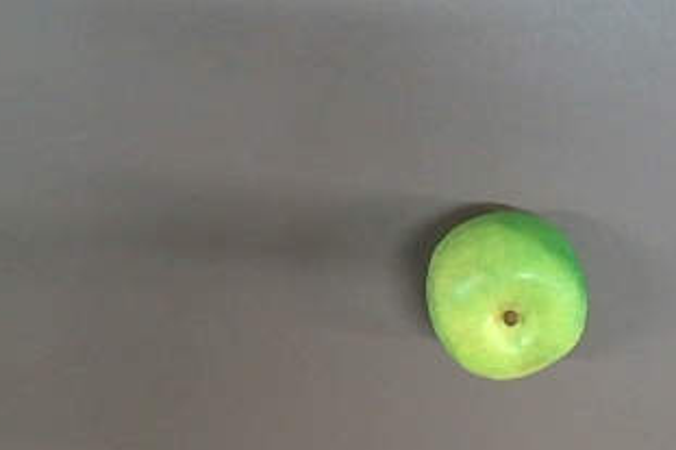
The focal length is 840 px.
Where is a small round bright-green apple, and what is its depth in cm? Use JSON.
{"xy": [505, 281], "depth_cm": 39.4}
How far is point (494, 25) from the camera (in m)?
0.41
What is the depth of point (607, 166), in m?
0.43
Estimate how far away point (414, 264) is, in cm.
46.2
